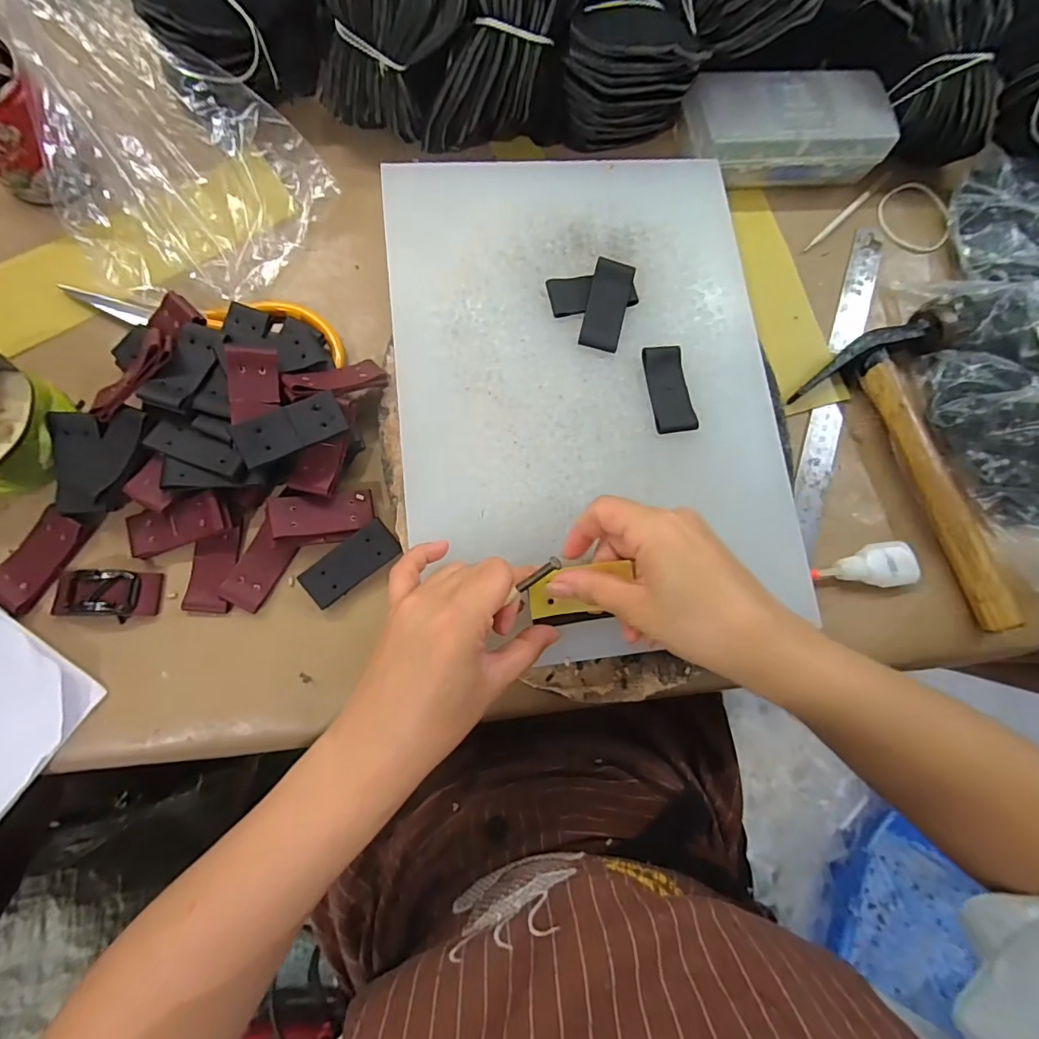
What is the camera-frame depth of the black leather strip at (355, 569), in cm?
32.3
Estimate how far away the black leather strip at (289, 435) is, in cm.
29.6
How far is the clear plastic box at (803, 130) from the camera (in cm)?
39.5
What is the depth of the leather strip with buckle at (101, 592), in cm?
30.7
